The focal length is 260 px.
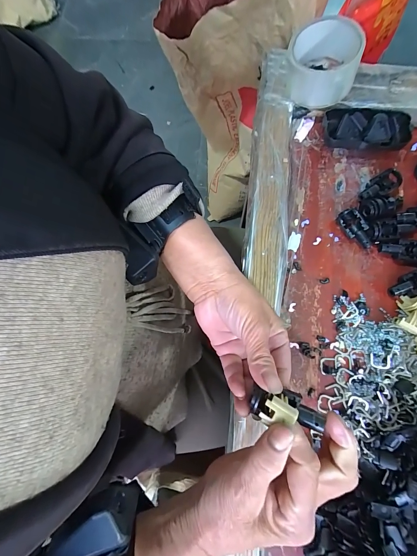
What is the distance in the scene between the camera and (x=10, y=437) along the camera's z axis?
0.125 meters

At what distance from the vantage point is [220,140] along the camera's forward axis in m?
0.923

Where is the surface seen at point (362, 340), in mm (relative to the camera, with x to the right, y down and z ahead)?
(178, 72, 295)

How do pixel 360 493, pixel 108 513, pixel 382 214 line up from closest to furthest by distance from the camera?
pixel 108 513
pixel 360 493
pixel 382 214

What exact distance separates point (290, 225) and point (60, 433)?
30.2 centimetres

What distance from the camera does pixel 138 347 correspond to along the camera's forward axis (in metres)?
0.268

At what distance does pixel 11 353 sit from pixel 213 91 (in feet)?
2.685

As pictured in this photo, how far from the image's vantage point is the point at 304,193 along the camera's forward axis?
0.341m

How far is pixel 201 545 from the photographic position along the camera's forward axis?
177mm

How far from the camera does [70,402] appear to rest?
144mm

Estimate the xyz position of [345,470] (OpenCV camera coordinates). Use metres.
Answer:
(0.093, 0.129, 0.175)

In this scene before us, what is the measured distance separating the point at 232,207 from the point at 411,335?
2.691 feet

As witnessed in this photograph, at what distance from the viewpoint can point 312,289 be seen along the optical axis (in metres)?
0.315

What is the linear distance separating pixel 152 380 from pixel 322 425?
16.9cm

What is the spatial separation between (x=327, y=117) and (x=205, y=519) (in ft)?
1.450

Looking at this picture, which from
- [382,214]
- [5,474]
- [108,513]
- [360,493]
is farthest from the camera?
[382,214]

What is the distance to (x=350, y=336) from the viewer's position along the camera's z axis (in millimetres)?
299

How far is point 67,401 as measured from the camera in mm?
143

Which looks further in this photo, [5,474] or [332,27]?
[332,27]

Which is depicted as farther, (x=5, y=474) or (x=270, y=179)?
(x=270, y=179)

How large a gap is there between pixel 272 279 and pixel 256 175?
13.8 centimetres

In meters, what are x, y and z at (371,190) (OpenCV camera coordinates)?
(0.206, -0.111, 0.317)

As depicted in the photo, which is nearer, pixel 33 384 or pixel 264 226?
pixel 33 384
